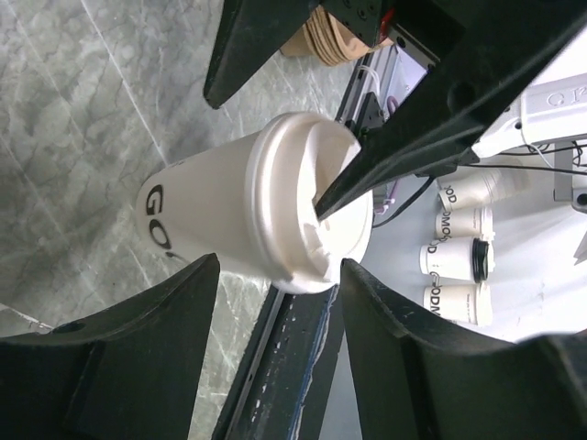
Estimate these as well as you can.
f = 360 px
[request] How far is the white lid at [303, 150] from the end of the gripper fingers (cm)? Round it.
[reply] Around 5 centimetres
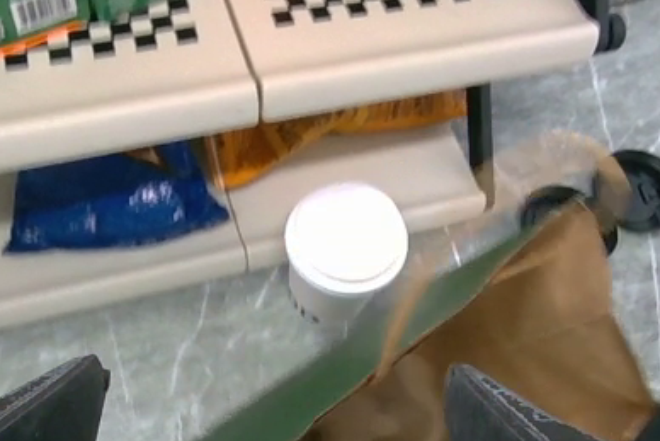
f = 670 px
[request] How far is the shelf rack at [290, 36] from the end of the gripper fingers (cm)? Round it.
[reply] Around 31 centimetres
